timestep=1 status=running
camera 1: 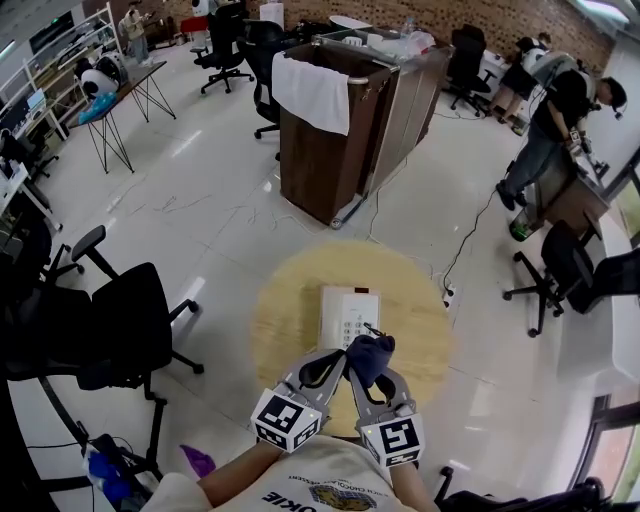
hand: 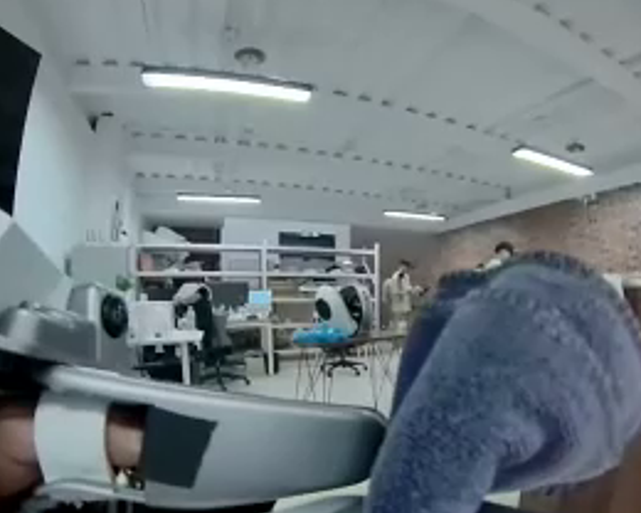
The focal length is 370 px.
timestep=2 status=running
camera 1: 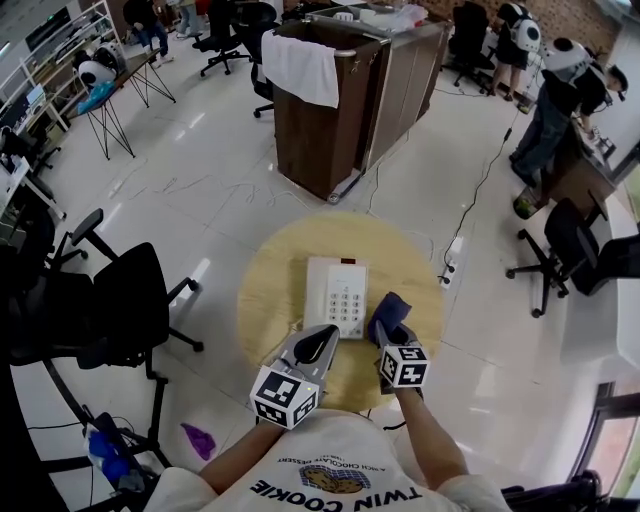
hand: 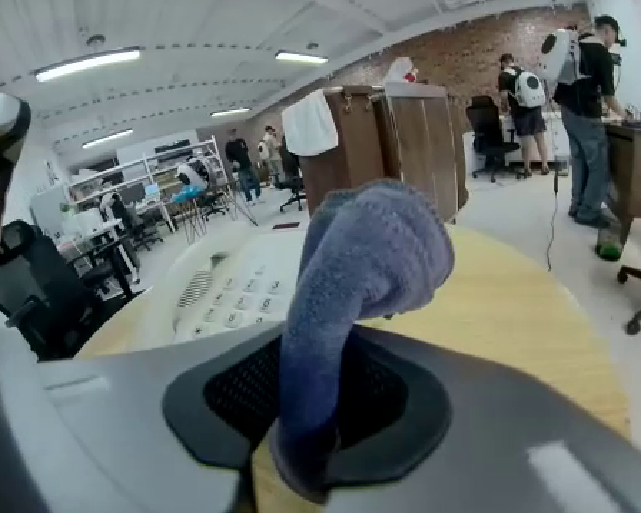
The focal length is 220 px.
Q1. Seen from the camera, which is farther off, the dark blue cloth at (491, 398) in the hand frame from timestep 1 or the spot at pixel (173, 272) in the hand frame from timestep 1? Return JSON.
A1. {"result": "spot at pixel (173, 272) in the hand frame from timestep 1"}

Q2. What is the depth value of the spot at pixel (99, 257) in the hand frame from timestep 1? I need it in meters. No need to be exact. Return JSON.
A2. {"result_m": 3.1}

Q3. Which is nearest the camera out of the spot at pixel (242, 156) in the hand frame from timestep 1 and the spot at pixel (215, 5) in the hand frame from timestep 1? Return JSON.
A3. {"result": "spot at pixel (215, 5) in the hand frame from timestep 1"}

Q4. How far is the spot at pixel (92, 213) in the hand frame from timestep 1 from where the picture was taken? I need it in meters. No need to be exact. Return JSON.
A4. {"result_m": 3.7}

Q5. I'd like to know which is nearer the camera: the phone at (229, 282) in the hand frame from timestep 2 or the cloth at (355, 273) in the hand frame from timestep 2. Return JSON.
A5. {"result": "cloth"}

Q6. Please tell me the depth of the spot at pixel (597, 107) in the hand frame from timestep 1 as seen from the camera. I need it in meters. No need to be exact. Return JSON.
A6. {"result_m": 2.9}

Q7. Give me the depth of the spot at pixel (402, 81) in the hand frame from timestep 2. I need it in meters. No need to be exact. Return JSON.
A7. {"result_m": 0.8}

